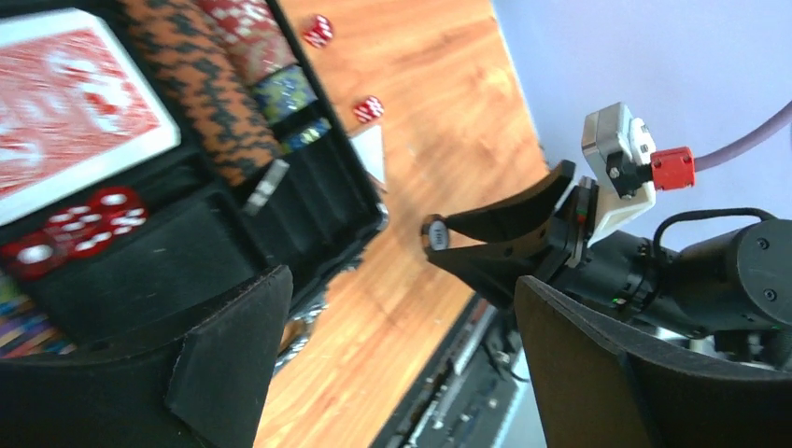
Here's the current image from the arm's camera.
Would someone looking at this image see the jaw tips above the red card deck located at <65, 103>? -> No.
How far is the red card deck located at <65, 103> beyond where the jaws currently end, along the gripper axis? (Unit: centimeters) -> 7.5 centimeters.
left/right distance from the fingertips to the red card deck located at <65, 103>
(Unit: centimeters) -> Left by 15.4 centimeters.
